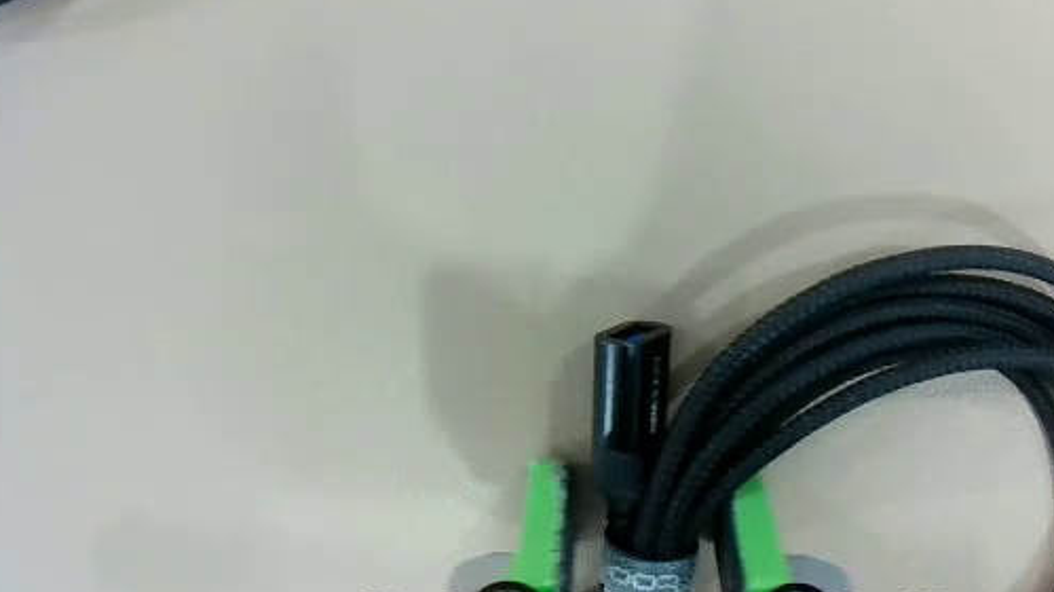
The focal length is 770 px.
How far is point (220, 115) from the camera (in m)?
0.135
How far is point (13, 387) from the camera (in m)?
0.156
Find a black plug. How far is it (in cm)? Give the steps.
Position in the image: (634, 383)
Opposite edges: (592, 423), (664, 425)
Apparent span = √((664 - 592)² + (425 - 423)²) = 72 px
True span ≈ 1.3 cm
Depth = focal length × true span / apparent span = 770 × 1.3 / 72 = 13.9 cm
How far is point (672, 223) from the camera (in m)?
0.140
